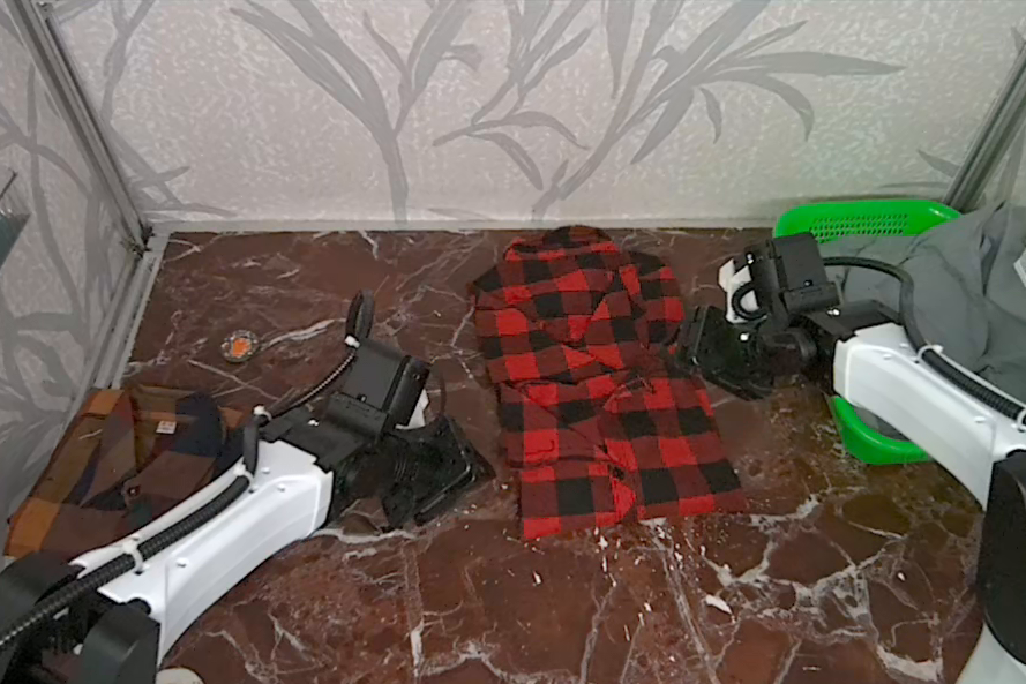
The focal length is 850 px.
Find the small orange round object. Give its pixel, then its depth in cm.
(237, 346), 110.9 cm
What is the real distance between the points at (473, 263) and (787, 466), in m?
0.50
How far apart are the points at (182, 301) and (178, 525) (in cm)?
71.6
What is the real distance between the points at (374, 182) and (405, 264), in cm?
13.2
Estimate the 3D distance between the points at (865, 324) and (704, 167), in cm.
58.8
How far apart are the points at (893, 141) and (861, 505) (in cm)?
52.6
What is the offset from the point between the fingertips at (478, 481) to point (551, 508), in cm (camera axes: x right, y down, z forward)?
7.7, 4.0, 5.4
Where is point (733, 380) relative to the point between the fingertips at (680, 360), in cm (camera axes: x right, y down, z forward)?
3.4, 1.3, -9.6
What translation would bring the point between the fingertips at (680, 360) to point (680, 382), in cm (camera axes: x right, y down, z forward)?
2.0, 3.3, 9.6
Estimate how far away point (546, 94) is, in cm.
112.3
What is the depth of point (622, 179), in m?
1.24
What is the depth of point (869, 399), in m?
0.65
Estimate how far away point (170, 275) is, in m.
1.20
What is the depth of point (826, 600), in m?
0.90
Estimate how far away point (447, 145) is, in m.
1.19
